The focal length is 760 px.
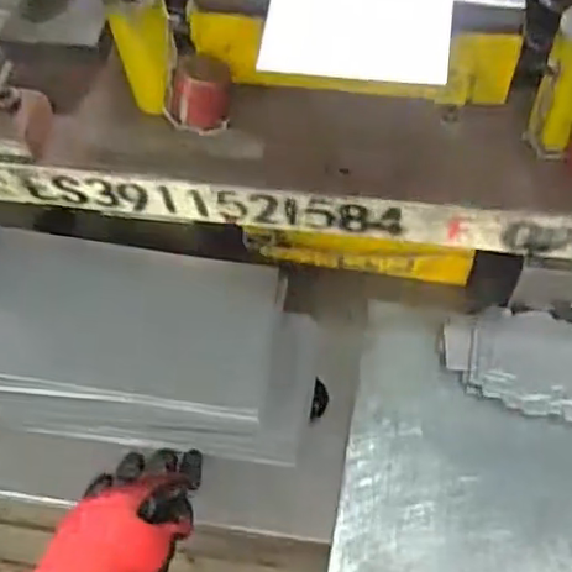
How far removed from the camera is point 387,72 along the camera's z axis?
1.623 feet

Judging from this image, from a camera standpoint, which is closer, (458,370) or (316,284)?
(458,370)

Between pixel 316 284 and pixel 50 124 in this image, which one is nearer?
pixel 50 124

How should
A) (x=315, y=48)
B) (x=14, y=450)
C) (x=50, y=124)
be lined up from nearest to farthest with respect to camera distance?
(x=315, y=48) < (x=50, y=124) < (x=14, y=450)

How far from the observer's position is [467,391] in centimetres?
58.8

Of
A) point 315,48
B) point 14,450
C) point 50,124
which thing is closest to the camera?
point 315,48

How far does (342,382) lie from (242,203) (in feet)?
0.55

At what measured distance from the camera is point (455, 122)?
55.8 cm

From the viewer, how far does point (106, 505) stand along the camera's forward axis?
499mm

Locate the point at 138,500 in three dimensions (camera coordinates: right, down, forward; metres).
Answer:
(-0.098, 0.144, 0.505)

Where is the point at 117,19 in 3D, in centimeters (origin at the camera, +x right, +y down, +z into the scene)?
(-11.5, -18.3, 53.4)

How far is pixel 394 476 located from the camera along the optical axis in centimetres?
56.7

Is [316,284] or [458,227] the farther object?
[316,284]

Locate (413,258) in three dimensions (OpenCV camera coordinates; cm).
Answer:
(10.3, -2.1, 61.2)

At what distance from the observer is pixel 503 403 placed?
0.57 m

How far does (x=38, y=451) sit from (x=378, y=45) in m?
0.43

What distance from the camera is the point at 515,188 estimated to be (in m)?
0.54

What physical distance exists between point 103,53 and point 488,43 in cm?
30.1

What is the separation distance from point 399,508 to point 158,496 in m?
0.18

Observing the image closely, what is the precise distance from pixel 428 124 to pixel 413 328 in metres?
0.17

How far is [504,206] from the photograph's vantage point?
537mm

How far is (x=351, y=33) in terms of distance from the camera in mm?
510

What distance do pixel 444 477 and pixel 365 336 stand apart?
132 mm
